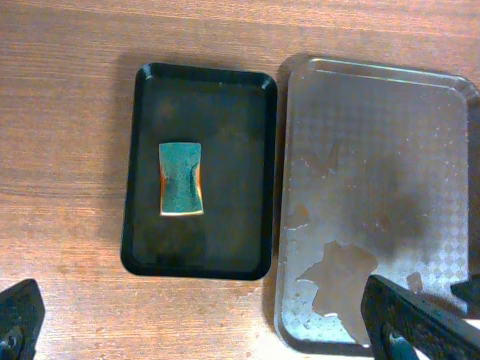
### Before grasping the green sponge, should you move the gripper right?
No

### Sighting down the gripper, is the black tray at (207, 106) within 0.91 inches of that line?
No

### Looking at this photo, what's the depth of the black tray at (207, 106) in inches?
The estimated depth of the black tray at (207, 106) from the camera is 18.2 inches.

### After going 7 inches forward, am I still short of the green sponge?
Yes

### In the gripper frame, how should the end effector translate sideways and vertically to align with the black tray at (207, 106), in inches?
To line the gripper up with the black tray at (207, 106) in its own frame, it should move 0.1 inches to the right and 1.4 inches down.

